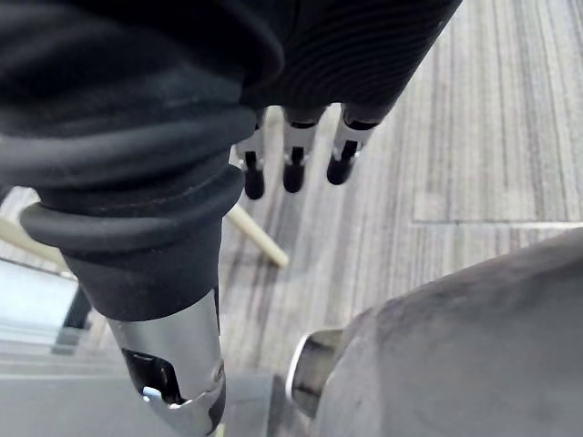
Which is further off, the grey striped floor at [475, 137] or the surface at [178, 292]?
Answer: The grey striped floor at [475, 137] is farther.
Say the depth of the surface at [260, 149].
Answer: The depth is 141 mm.
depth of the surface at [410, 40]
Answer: That's 60 mm.
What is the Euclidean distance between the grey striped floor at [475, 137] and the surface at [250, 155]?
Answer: roughly 453 mm
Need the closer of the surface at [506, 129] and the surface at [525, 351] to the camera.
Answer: That's the surface at [525, 351].
